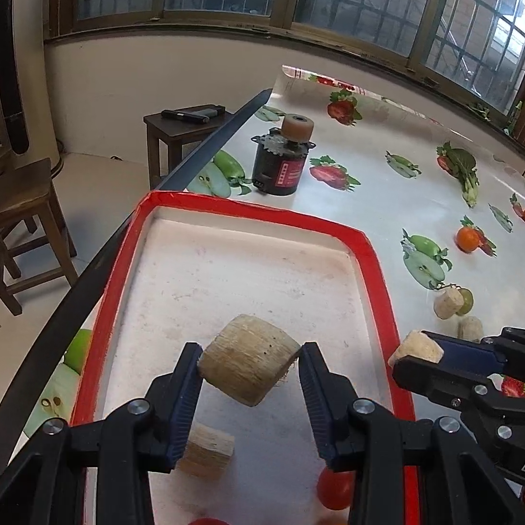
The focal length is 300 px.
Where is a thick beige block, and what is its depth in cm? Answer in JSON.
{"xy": [250, 355], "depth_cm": 10.3}
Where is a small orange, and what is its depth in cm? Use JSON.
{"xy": [468, 240], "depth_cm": 32.2}
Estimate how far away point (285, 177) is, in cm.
31.8
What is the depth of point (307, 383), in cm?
10.3
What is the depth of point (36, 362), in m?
0.161
